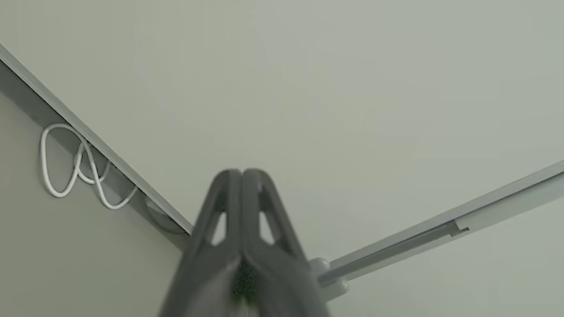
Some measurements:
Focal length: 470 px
1. How far away from the viewer does the spot at pixel (81,85) sit? Answer in cm.
71.3 cm.
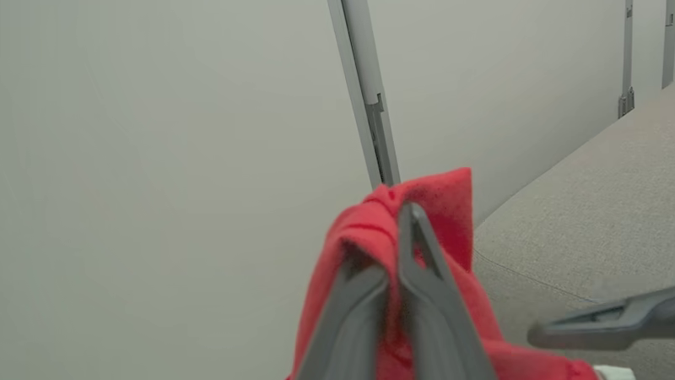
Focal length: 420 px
2. How far away from the viewer does the spot at pixel (83,320) sit? Answer in cm.
55.3 cm.
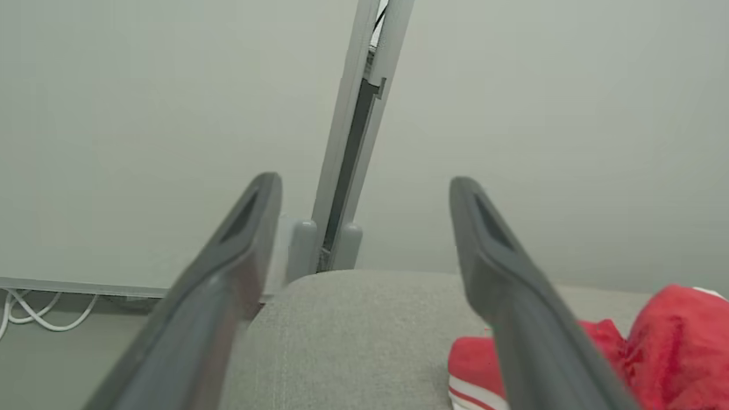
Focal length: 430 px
3. How far away from the viewer does the spot at pixel (159,187) sit? Answer in cm.
65.5 cm.
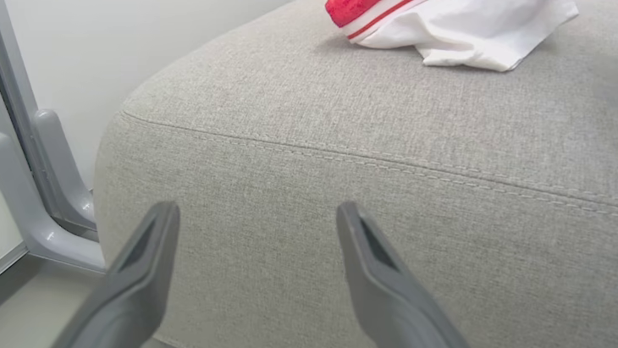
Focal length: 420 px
4. How far away from the viewer does the spot at pixel (587,343) sit? Answer in cm.
22.2 cm.
